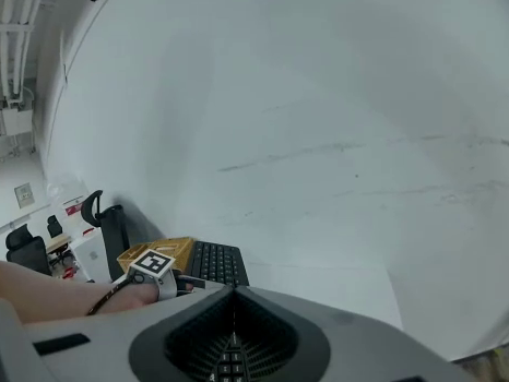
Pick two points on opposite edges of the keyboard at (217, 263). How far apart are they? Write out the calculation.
True size ~ 13.8 cm
Opposite edges: (192, 259), (244, 268)
Size in the image = sqrt((244 - 192)**2 + (268 - 259)**2) = 53 px
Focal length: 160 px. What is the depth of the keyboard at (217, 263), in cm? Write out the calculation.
Distance from the camera = focal length * true size / size in the image = 160 * 13.8 / 53 = 41.7 cm
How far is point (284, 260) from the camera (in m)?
0.460
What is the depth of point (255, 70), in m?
0.303
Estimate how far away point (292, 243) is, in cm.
42.9
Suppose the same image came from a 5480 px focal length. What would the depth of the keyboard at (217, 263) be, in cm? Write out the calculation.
Distance from the camera = focal length * true size / size in the image = 5480 * 13.8 / 53 = 1426.9 cm
